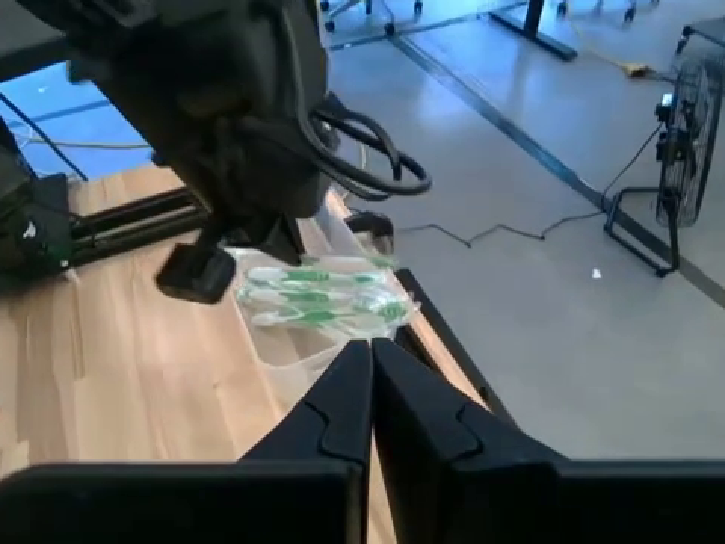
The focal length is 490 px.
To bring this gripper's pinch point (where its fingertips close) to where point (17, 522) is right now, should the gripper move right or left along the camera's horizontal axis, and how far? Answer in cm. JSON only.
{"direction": "left", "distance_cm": 2.8}

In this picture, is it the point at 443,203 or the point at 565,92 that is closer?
the point at 443,203

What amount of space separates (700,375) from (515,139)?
125.3 cm

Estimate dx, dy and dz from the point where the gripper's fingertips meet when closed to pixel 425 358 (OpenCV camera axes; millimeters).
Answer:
(57, 66, 372)

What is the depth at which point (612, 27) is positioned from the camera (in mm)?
3002

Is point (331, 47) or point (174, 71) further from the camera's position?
point (331, 47)

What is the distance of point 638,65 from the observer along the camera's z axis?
8.693 feet

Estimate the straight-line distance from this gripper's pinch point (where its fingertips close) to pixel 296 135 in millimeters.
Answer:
195

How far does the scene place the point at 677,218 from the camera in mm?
1572

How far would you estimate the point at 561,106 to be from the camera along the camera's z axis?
245.5 centimetres

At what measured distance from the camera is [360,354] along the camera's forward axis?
0.308ft

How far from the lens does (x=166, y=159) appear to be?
295mm

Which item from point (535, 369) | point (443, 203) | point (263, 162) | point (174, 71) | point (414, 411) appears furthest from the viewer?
point (443, 203)

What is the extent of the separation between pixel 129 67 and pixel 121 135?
8.232 feet

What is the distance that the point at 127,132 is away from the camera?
244.3 centimetres

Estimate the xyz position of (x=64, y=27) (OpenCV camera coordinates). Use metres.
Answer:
(-0.152, -0.124, 0.236)

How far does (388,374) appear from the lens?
8.5 centimetres

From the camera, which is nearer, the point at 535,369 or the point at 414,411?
the point at 414,411

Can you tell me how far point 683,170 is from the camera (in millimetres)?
1551

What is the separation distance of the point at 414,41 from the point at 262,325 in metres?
2.941

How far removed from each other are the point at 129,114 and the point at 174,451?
0.303m

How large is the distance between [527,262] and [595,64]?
1.654m

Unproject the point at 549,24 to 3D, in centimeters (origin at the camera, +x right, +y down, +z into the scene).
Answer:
(114.7, -152.7, 307.1)

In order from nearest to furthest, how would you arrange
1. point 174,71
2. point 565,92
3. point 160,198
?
1. point 174,71
2. point 160,198
3. point 565,92

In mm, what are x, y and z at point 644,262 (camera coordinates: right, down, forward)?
(961, -34, 1725)

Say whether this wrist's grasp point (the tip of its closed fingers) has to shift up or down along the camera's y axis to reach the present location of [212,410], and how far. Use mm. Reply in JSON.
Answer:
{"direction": "down", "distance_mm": 114}

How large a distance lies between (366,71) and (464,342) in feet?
6.110
